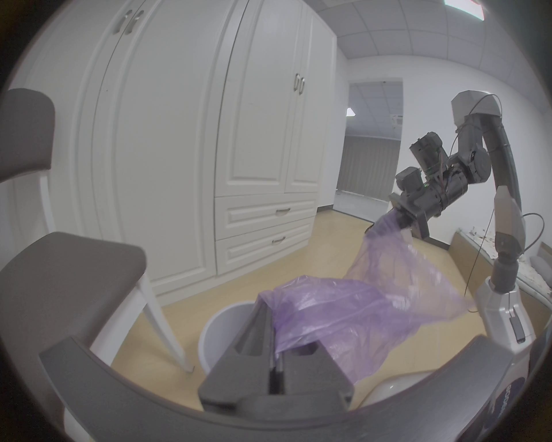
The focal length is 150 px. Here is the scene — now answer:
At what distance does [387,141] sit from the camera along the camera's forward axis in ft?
15.81

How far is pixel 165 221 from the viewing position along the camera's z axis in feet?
1.40

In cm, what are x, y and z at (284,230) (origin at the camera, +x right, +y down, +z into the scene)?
(5.1, 5.0, 91.8)

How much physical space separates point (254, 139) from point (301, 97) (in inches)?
15.95

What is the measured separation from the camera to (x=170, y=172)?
39.7 centimetres

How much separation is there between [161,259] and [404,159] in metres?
2.75

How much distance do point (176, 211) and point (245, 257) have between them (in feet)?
1.38

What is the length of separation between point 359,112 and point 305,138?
4.87 m

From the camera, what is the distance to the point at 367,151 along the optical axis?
17.499 ft

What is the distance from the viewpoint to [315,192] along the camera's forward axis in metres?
1.04

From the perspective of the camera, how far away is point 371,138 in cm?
526.2

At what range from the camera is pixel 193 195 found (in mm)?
476

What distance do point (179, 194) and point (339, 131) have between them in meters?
2.64

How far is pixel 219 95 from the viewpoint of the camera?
0.40 metres

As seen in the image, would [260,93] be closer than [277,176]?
Yes

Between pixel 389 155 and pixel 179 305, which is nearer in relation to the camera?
pixel 179 305

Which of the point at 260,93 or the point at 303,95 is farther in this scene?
the point at 303,95

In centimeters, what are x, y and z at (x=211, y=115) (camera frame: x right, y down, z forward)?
(-22.0, -35.9, 41.5)

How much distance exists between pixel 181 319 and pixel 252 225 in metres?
0.52

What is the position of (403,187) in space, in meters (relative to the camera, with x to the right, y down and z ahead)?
(0.264, -0.072, 0.246)

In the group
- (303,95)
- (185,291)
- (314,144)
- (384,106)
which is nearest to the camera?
(185,291)

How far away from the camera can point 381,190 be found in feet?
17.35

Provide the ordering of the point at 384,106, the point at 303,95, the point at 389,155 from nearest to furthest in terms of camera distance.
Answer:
the point at 303,95, the point at 384,106, the point at 389,155
